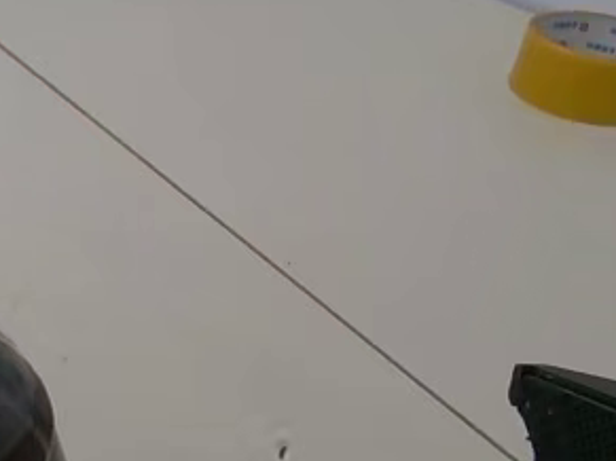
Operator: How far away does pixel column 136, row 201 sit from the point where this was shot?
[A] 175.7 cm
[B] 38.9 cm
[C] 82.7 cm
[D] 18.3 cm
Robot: [B] 38.9 cm
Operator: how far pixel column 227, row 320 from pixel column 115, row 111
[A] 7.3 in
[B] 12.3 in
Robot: [A] 7.3 in
